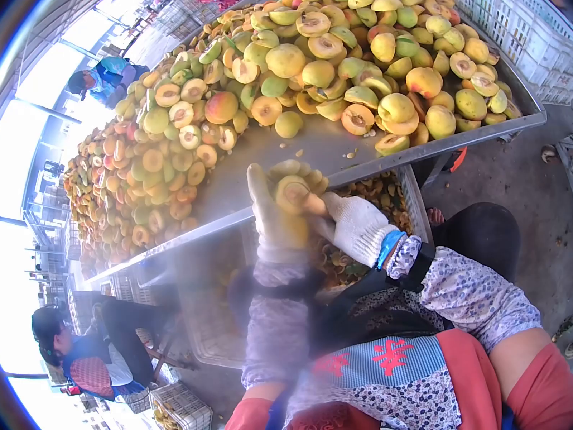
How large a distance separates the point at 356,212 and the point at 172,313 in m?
1.155

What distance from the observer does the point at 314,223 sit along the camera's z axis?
30.3 cm

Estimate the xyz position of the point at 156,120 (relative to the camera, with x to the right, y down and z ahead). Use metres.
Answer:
(-0.282, -0.201, 0.382)

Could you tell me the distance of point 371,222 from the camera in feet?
0.894

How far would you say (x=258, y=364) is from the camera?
27.0cm

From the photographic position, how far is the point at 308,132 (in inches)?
16.80

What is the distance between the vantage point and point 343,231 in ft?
0.919

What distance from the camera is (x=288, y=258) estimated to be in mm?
287

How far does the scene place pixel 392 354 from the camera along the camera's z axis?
191 mm

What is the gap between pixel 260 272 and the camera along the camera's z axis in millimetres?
287

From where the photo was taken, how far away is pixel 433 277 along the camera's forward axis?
21.3 cm

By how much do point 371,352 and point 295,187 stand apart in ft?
0.780

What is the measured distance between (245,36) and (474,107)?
45.5cm

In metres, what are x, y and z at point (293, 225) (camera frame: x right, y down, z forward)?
(0.009, 0.013, 0.292)

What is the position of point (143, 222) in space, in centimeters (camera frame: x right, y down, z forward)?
(-42.1, 2.0, 54.8)

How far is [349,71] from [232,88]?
0.830 ft

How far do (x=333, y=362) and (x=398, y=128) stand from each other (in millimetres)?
345
